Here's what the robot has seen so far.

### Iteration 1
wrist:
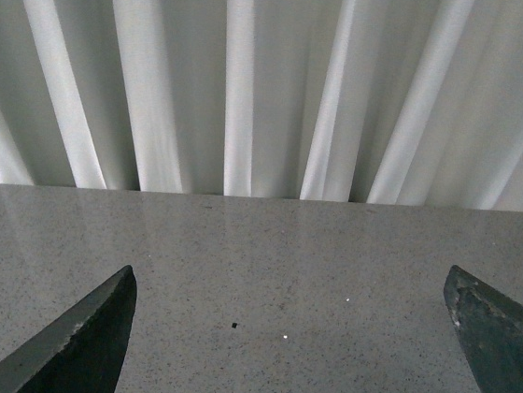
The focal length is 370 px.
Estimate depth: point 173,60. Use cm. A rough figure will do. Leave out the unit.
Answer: 53
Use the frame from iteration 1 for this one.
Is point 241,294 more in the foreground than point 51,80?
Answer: Yes

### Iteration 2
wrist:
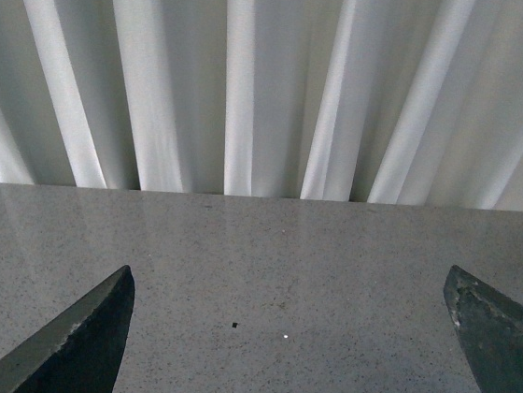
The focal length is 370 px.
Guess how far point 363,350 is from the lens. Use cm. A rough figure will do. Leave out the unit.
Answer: 40
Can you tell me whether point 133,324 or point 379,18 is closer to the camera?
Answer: point 133,324
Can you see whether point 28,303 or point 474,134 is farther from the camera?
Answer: point 474,134

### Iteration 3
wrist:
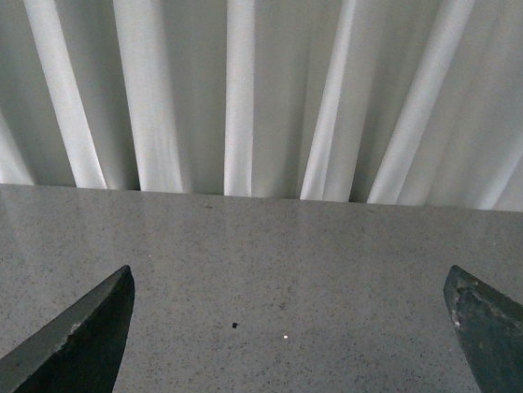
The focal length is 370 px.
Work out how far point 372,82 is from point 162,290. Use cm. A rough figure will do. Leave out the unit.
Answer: 41
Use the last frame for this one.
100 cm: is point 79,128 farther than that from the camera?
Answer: No
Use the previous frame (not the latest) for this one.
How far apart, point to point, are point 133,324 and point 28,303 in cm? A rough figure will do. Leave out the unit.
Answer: 14
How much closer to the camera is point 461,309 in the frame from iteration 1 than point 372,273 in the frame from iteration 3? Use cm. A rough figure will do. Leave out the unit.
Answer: 41
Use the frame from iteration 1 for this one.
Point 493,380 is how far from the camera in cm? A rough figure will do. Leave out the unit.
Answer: 8
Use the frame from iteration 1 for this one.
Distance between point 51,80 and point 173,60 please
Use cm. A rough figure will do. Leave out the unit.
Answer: 19
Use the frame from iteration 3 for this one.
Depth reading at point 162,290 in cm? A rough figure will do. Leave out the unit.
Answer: 47
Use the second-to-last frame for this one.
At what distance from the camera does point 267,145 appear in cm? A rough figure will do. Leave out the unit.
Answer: 61
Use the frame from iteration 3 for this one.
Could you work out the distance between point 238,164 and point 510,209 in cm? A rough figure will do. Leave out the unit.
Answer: 48
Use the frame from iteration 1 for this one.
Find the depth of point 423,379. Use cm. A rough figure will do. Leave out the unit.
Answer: 38
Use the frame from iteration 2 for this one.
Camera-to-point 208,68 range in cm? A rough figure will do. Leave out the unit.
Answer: 56
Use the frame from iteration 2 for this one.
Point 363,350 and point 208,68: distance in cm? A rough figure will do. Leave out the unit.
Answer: 44
